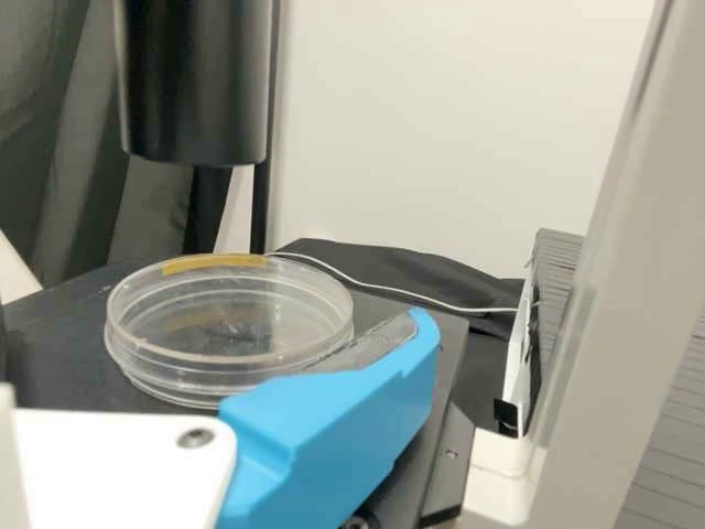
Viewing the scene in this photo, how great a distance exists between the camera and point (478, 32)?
641 mm

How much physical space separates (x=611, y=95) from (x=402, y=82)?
266 millimetres

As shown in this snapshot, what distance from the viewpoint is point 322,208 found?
803 millimetres

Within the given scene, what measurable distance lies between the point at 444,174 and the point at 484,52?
16.7cm

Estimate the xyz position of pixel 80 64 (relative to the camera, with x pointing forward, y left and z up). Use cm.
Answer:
(67.6, 36.7, 27.0)

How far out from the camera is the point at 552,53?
0.623 metres

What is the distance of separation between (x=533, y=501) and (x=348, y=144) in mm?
676

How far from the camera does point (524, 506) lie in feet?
0.401

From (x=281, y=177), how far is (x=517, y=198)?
0.367m

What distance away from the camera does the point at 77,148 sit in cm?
70.3

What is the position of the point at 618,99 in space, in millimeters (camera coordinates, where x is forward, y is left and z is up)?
(617, -329, 202)

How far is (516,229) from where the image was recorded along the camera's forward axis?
2.322 ft

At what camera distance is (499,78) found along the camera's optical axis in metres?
0.653

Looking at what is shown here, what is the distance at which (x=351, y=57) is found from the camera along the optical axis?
702 mm
